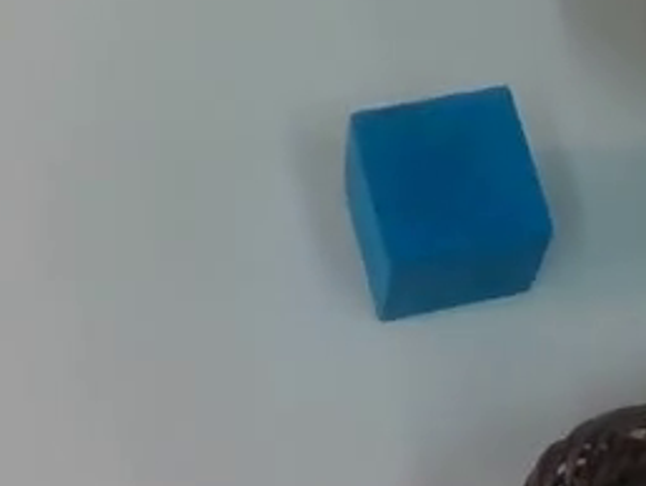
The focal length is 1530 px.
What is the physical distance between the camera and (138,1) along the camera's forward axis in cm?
51.7

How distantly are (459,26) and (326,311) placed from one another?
0.374 ft

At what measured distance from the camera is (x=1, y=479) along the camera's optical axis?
0.45 meters

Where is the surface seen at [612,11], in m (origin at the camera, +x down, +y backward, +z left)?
(-0.080, -0.523, -0.100)

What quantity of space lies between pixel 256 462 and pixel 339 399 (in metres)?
0.03

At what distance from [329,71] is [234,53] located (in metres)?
0.03

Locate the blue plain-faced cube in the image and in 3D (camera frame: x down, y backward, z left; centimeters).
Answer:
[444,201], at (-1.2, -43.7, -3.4)

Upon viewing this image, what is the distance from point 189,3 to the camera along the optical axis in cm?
51.7

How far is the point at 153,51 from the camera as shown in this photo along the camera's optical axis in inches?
20.04

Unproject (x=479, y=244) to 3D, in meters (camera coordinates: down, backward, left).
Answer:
(0.000, -0.433, -0.044)

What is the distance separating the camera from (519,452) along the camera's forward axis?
0.46 metres

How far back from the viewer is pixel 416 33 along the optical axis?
0.52 metres

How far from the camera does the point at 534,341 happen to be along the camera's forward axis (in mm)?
471

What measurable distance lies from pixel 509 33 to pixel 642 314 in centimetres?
10.9

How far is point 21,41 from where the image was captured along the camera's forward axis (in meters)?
0.51
